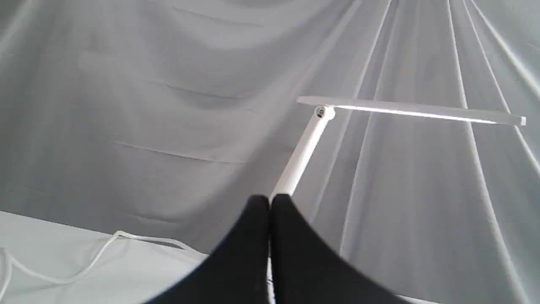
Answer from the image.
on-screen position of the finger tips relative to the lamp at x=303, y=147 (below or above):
Below.
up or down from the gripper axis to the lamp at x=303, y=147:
Down.
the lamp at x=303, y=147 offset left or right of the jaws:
5.9 cm right.
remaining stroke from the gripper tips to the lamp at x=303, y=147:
41.5 cm.
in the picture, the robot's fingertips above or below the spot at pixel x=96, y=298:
Above.
